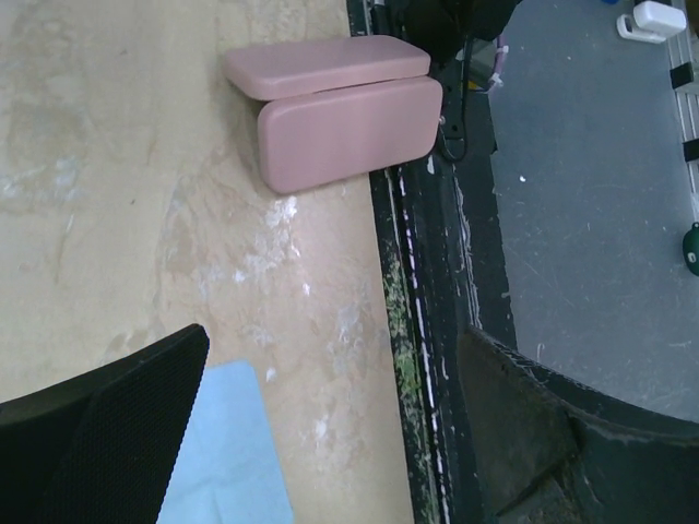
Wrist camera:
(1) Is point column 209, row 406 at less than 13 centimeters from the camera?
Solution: no
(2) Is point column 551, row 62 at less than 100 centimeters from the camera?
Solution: yes
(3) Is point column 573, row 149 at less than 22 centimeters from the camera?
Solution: no
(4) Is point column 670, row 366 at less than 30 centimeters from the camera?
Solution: no
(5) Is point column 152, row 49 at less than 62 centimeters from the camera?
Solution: yes
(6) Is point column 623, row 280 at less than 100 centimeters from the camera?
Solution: yes
